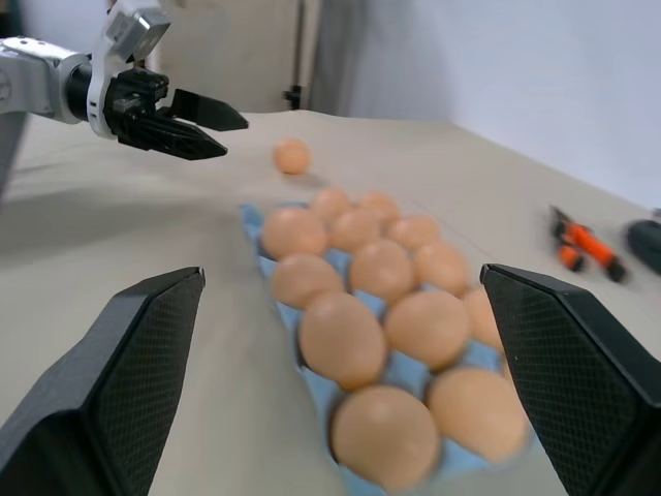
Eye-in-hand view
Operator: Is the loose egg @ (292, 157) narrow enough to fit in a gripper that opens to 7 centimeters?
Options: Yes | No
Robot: Yes
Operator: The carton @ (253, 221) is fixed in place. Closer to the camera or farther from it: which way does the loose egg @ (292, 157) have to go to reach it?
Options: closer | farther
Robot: closer
